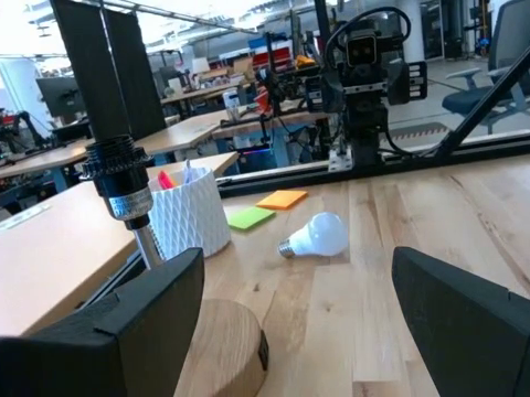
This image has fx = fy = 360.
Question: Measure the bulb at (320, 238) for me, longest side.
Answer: 7.5 cm

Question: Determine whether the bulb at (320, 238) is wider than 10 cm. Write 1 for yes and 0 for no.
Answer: 0

